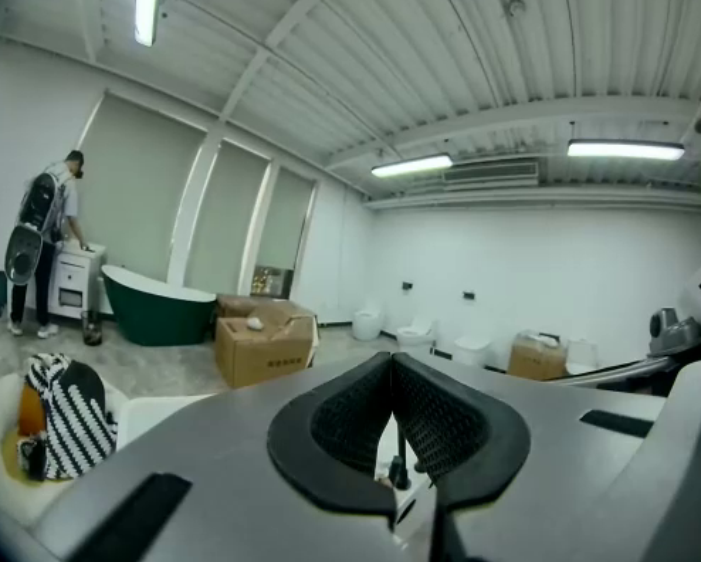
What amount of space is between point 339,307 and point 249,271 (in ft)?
5.935

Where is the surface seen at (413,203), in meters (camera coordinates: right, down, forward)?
(1.065, -1.320, 3.385)

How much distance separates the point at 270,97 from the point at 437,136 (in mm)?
1977

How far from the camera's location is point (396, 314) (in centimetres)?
392.2

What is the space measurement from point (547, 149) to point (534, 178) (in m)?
0.391

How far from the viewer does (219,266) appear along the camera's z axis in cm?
287.7

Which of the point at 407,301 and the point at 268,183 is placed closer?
the point at 268,183

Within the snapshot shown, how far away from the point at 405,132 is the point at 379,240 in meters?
2.427

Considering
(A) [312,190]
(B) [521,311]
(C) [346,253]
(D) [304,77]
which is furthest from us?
(C) [346,253]

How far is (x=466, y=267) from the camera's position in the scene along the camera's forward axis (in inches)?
119.91

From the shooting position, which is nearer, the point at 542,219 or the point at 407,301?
the point at 542,219

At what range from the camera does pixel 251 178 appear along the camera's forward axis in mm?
2900

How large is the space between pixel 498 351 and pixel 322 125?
12.978ft

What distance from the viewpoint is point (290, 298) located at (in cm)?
358.7

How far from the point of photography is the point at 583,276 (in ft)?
6.045

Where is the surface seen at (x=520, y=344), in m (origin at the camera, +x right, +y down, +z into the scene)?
(1.859, 0.781, 1.953)

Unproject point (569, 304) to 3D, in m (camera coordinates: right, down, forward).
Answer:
(2.826, 0.423, 1.972)

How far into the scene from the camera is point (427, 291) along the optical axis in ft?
11.475

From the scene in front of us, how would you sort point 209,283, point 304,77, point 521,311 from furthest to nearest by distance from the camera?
point 209,283 > point 521,311 > point 304,77

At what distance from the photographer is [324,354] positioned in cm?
290.8

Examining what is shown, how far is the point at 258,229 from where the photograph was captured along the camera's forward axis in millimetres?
3064

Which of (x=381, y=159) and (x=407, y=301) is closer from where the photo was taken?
(x=381, y=159)

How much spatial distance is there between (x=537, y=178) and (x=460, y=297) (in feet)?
6.691
